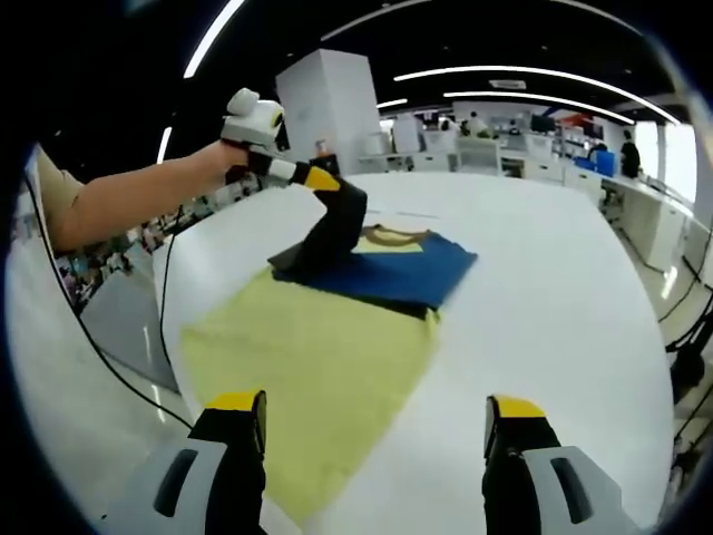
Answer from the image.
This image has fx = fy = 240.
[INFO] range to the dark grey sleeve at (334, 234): 12.8 inches
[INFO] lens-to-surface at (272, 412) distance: 7.1 inches
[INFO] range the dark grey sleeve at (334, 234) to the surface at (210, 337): 9.6 inches
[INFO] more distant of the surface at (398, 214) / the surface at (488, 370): the surface at (398, 214)
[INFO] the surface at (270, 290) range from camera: 14.3 inches
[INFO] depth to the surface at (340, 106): 94.8 inches
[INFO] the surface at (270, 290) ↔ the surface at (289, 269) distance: 2.1 inches
